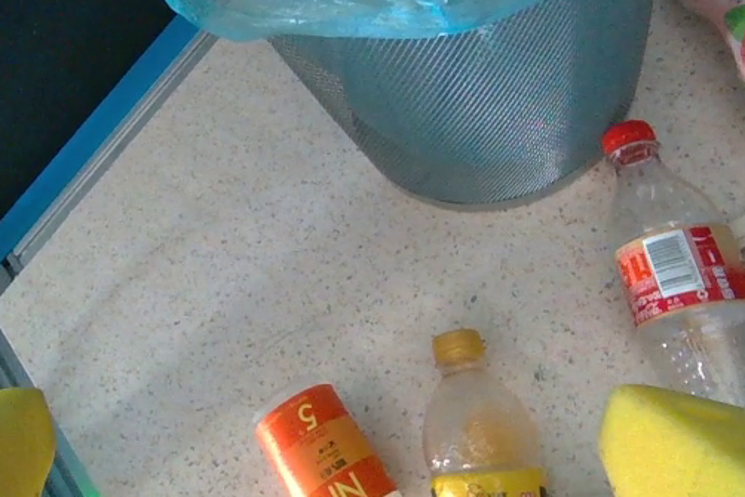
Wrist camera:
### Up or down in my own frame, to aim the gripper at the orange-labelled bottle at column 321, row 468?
down

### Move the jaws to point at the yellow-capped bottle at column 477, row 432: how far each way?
3 in right, 7 in down

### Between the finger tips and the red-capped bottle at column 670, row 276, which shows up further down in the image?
the finger tips

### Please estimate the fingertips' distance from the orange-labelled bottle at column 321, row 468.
around 11 in

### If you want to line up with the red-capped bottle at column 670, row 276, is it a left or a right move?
right

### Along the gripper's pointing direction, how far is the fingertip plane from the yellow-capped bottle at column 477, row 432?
around 6 in

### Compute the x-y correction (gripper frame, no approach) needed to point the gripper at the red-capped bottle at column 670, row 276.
7 in right, 4 in down

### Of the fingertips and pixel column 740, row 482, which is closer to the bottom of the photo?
pixel column 740, row 482

